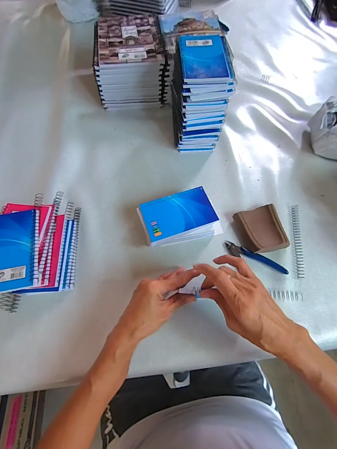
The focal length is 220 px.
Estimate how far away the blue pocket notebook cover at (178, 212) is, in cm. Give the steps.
Edges: (144, 229), (214, 209)
Physical size ≈ 13.6 cm
Size in pixels = sqrt((214 - 144)^2 + (229 - 209)^2) = 73 px
Distance = focal length * physical size / size in pixels = 220 * 13.6 / 73 = 41.0 cm
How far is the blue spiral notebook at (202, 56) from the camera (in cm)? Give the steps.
Edges: (180, 58), (226, 58)
Physical size ≈ 8.6 cm
Size in pixels = 226 - 180 = 46 px
Distance = focal length * physical size / size in pixels = 220 * 8.6 / 46 = 41.1 cm
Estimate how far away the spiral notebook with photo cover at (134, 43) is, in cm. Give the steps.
Edges: (96, 41), (162, 41)
Physical size ≈ 15.8 cm
Size in pixels = 162 - 96 = 66 px
Distance = focal length * physical size / size in pixels = 220 * 15.8 / 66 = 52.7 cm
